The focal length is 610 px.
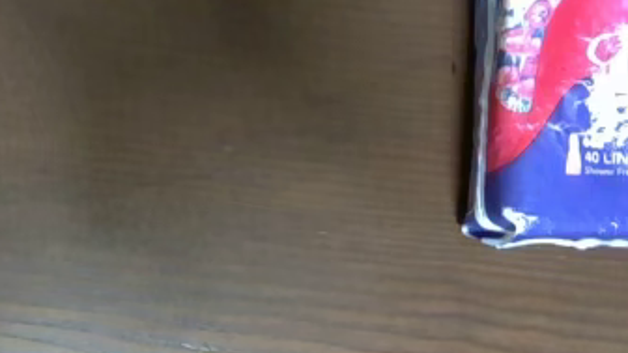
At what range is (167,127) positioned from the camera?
27.1 centimetres

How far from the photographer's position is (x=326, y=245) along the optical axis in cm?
28.4

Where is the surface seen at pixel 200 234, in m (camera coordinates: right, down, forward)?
(-0.051, 0.026, 0.269)

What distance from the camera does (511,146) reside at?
260 millimetres

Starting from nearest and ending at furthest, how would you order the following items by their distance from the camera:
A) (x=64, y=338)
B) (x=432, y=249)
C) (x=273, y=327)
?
(x=64, y=338) < (x=273, y=327) < (x=432, y=249)

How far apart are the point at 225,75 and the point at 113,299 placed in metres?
0.113

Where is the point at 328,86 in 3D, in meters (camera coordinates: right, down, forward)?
(0.005, -0.041, 0.293)

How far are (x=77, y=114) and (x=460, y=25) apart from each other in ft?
0.610

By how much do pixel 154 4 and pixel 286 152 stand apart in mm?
90

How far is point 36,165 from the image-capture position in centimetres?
25.3

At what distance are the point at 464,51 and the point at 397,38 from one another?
1.34 inches

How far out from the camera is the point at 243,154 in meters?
0.279

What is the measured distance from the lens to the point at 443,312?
296 millimetres

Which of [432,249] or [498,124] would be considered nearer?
[498,124]

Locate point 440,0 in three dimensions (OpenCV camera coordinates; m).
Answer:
(0.058, -0.083, 0.312)

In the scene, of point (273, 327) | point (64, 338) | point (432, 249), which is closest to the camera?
point (64, 338)

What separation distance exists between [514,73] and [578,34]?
0.091 ft

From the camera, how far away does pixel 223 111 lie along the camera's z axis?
0.913ft

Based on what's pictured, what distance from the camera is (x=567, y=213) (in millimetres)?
259

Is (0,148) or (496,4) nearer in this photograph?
(0,148)

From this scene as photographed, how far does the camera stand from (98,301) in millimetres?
254

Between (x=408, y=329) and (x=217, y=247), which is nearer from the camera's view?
(x=217, y=247)

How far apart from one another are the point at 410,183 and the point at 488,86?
0.181ft
